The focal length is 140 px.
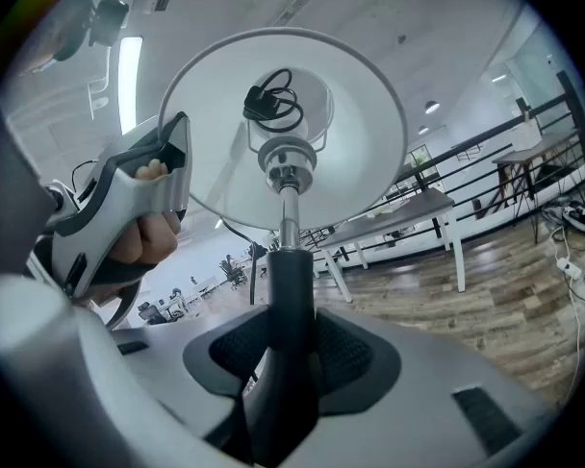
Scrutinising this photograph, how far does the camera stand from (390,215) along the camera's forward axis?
3.760 ft

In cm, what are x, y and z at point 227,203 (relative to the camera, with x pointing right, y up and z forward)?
(-7.6, 3.6, 16.0)

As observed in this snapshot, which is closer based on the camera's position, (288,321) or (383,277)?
(288,321)

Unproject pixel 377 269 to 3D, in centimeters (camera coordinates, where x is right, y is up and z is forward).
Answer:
(120.3, -51.3, 185.2)

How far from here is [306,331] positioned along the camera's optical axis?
0.284 ft

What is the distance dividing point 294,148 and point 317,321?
0.130 metres

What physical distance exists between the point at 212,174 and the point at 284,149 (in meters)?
0.091

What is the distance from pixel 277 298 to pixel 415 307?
151.1 centimetres

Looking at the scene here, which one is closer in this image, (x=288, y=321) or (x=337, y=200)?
(x=288, y=321)

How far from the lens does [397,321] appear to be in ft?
3.156

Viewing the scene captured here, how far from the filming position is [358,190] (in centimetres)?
14.9

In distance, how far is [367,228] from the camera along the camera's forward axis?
3.992 feet

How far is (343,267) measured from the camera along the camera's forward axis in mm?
2470

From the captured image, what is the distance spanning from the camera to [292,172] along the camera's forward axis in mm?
102

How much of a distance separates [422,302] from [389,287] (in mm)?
451

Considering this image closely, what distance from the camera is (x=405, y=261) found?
1599 mm

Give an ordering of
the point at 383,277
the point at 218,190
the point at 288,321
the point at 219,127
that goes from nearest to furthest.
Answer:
the point at 288,321
the point at 219,127
the point at 218,190
the point at 383,277

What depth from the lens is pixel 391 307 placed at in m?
1.142

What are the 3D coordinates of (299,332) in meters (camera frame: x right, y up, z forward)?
(0.004, -0.064, 0.084)

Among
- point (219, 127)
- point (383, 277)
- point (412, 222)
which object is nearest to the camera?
point (219, 127)

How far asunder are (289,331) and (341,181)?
14.5 cm

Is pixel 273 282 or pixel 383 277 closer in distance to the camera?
pixel 273 282

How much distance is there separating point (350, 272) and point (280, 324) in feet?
7.901
